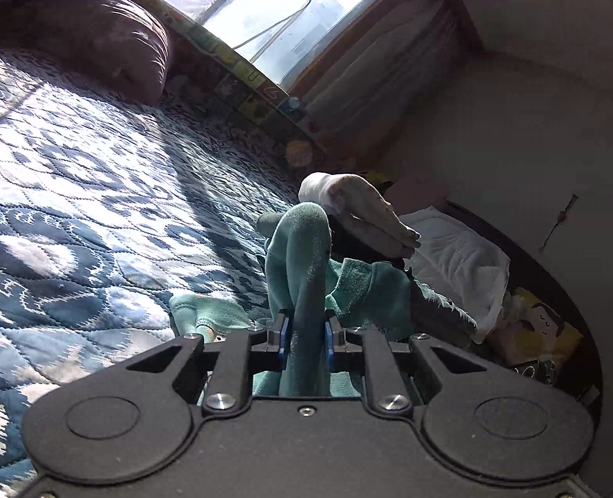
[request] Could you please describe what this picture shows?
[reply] A black two-fingered gripper is holding a teal-green cloth beside a bed with a patterned cover, with more fabric items and a window in the background.
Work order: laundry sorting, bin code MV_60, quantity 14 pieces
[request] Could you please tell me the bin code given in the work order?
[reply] MV_60
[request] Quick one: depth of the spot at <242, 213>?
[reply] approx. 63.3 centimeters
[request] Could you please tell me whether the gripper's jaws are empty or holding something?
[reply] Holding something
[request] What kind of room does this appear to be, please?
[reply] A bedroom
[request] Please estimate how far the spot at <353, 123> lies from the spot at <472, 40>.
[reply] approx. 132.5 centimeters
